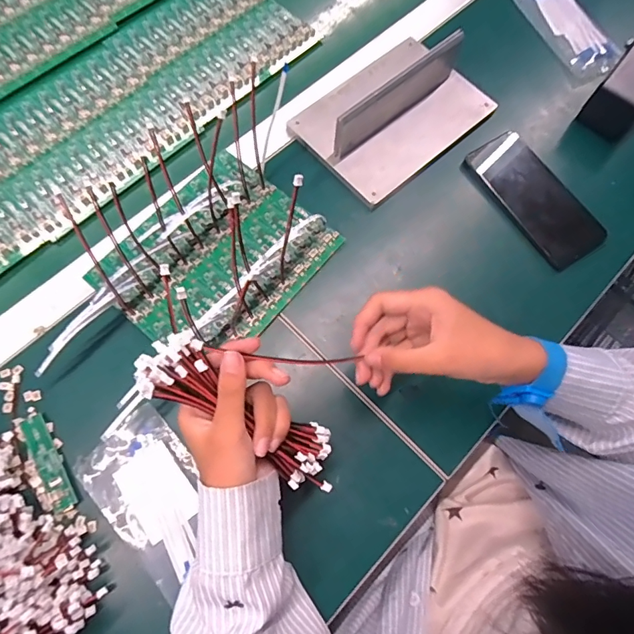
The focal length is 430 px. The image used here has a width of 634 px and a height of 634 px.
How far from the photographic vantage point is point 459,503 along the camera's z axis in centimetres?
49.2

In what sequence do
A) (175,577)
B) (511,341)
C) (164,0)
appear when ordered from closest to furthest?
1. (511,341)
2. (175,577)
3. (164,0)

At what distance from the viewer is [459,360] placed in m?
0.297

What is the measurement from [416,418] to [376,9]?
47.8 centimetres

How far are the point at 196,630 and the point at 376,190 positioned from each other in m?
0.400

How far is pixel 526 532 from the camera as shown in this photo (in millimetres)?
461

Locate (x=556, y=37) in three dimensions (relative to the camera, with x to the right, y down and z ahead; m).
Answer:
(0.291, -0.339, 0.523)

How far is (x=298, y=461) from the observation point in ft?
1.020

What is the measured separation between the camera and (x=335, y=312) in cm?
41.7

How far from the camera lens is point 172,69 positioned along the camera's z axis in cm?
49.1

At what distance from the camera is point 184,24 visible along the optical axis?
1.681ft

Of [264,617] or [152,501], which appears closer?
[264,617]

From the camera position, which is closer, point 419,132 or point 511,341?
point 511,341

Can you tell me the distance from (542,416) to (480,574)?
18.9 centimetres

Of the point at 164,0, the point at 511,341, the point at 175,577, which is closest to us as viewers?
the point at 511,341

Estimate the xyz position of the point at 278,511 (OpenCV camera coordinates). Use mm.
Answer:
(-27, 136, 302)

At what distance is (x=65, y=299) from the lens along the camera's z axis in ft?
1.377

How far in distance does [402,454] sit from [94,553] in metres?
0.264

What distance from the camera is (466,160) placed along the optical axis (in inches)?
18.13

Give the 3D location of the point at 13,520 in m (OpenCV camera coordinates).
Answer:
(-0.233, 0.156, 0.330)

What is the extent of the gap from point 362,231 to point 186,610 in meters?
0.352

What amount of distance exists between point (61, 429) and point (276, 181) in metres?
0.316
